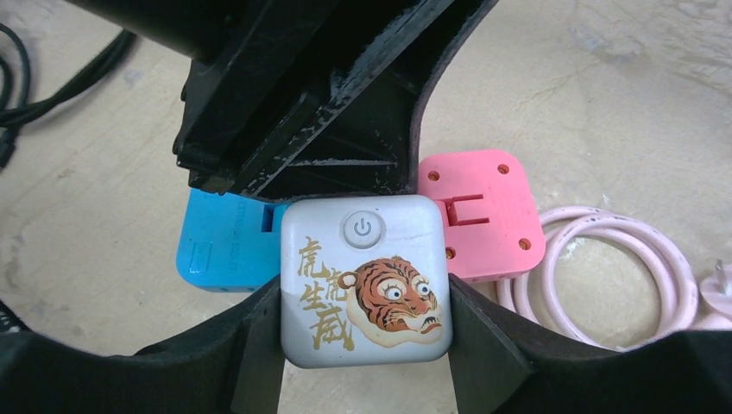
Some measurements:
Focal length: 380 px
In the depth comparison of pixel (x=516, y=231) and pixel (x=352, y=44), the closer one is pixel (x=352, y=44).
Measured from the camera, pixel (x=5, y=186) is 0.278 meters away.
Pixel (x=542, y=182) is more remote from the camera than pixel (x=284, y=18) by 0.153 meters.
The range from the camera to pixel (x=289, y=229) is 0.123 meters.
The estimated depth of pixel (x=685, y=320) from the camera is 0.188 meters.
